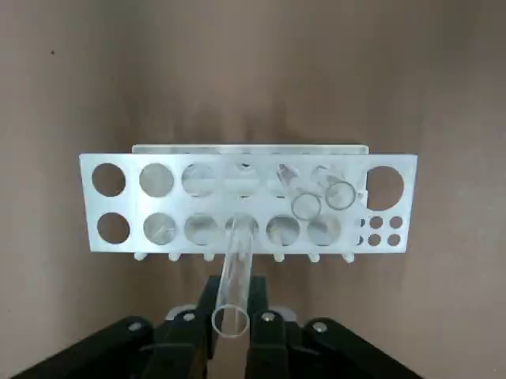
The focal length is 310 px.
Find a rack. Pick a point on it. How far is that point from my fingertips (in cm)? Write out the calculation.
Where the fingertips would meet: pixel (238, 293), depth ≈ 15.6 cm
Rack: pixel (119, 202), depth ≈ 20.6 cm
Forward = object depth - fingertip depth = 20.6 - 15.6 = 5.0 cm
Right of the fingertips ≈ -8.3 cm
Down from the fingertips ≈ -4.5 cm
Distance = √(forward² + right² + down²) = √(5.0² + (-8.3)² + (-4.5)²) = 10.7 cm
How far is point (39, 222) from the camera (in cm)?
31.3
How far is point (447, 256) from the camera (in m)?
0.32
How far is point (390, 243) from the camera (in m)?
0.21
